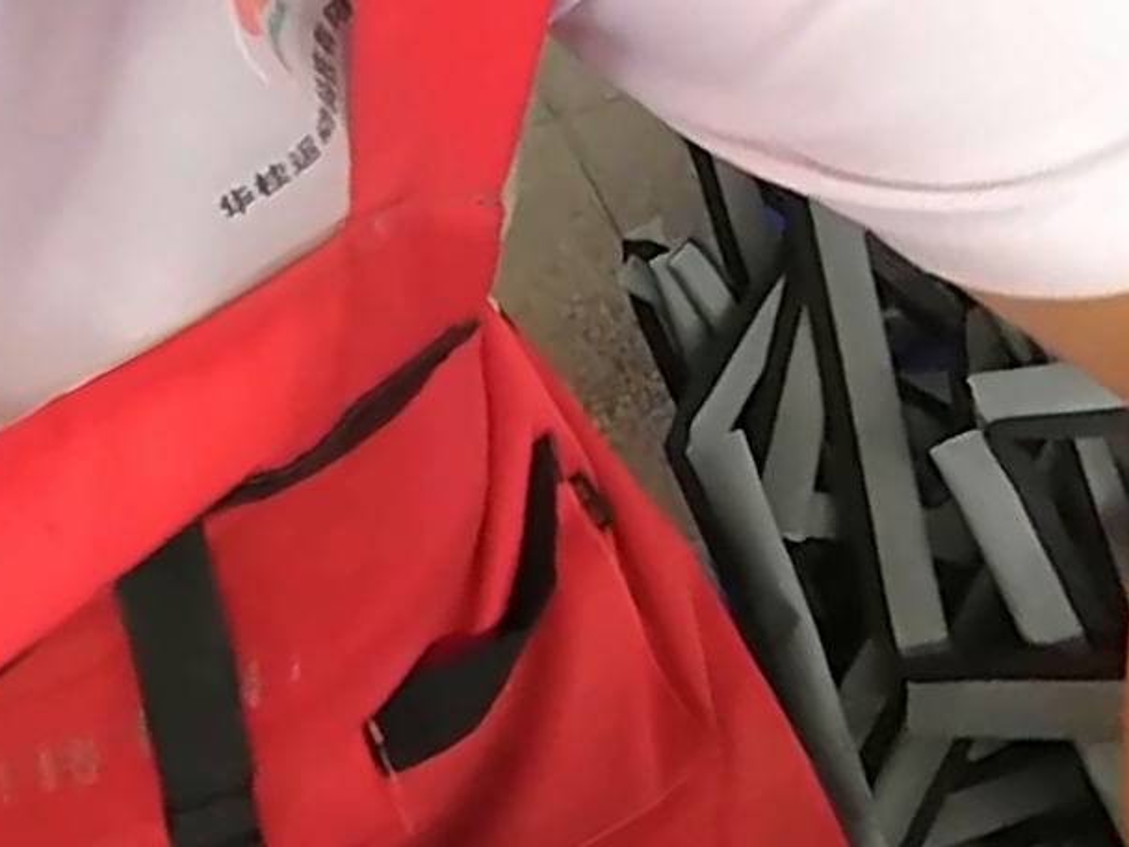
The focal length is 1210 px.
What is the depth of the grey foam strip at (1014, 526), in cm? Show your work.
Opposite edges: (956, 435), (1059, 643)
True span ≈ 9.5 cm
Span in the image = √((1059 - 956)² + (643 - 435)²) = 232 px
Depth = focal length · true span / span in the image = 1210 · 9.5 / 232 = 49.5 cm
